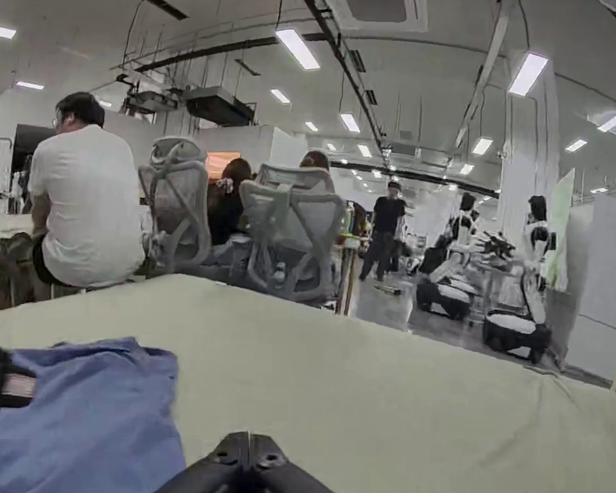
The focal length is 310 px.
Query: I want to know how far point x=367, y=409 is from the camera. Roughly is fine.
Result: 20 in
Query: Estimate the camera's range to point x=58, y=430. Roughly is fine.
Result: 10 in
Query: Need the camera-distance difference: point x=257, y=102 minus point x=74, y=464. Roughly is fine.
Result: 282 in
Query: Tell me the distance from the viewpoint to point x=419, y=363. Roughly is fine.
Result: 30 in
